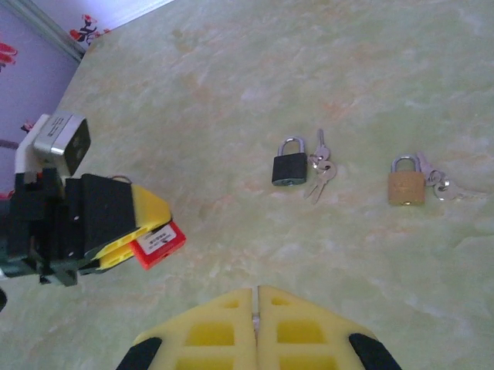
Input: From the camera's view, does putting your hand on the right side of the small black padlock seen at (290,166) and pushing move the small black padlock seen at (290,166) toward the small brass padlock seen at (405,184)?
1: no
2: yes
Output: 1
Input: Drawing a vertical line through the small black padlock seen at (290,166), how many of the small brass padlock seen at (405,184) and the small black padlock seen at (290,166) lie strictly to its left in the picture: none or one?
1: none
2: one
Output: 1
